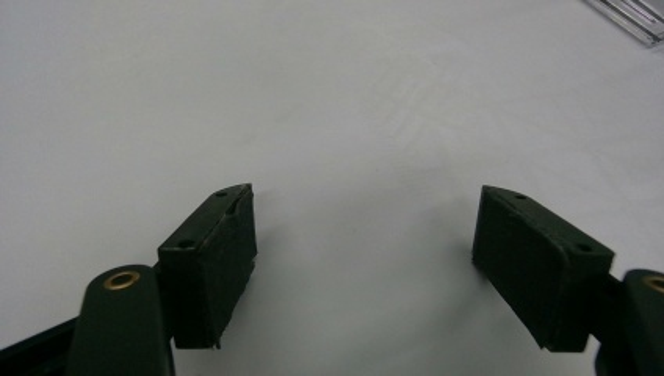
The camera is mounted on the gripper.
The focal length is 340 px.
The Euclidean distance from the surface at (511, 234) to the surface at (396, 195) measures 4.9 centimetres.
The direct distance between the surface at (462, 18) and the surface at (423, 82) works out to 5.1 centimetres.
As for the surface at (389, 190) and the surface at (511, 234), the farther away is the surface at (389, 190).
